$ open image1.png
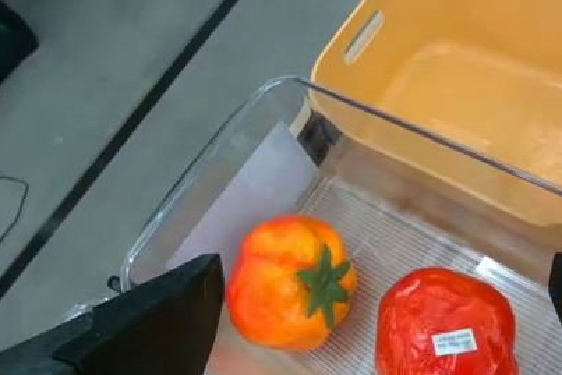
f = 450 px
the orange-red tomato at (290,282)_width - 7 cm
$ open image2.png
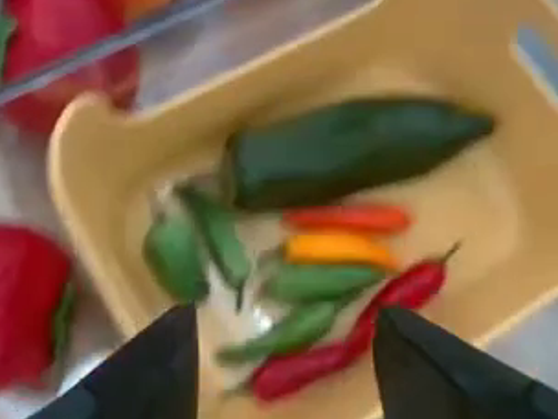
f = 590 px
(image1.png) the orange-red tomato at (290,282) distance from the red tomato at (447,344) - 9 cm
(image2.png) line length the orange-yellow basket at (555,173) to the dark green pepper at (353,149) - 9 cm
